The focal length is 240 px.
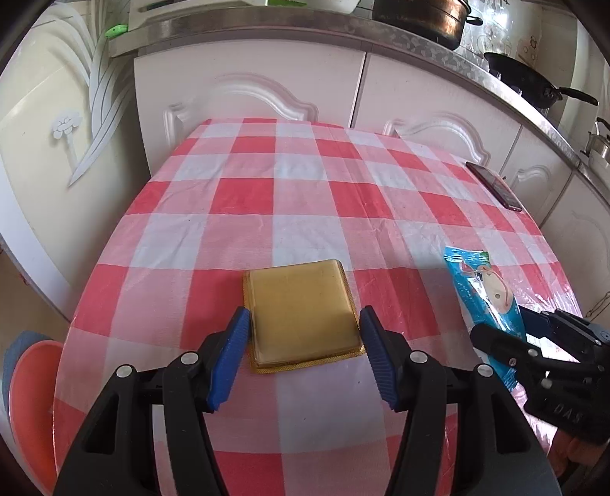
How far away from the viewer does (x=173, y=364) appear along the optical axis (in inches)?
2.68

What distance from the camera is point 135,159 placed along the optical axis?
1.489ft

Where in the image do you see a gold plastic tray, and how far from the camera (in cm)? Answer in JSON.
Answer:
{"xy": [302, 312], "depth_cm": 12.1}

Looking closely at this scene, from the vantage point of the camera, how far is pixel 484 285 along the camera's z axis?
0.447 ft

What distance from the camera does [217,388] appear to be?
0.216 feet

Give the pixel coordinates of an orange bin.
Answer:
[32, 401]

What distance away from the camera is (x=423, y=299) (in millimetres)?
155

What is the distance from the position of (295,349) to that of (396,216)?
16.2cm

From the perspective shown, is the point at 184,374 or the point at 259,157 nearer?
the point at 184,374

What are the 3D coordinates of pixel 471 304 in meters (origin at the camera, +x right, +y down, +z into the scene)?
(0.115, 0.039, 0.131)

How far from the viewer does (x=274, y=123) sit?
13.57 inches

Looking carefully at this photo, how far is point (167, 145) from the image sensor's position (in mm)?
374

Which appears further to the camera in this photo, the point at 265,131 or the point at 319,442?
the point at 265,131

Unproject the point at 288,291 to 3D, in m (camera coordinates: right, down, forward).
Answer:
(-0.009, 0.024, 0.129)

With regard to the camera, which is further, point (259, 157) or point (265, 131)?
point (265, 131)

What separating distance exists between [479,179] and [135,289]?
1.655 feet

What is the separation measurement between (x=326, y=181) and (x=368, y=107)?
8.83 inches

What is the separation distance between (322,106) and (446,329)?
1.218 feet

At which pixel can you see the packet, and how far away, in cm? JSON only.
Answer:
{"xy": [483, 297], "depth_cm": 13.0}

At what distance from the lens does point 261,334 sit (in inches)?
4.49
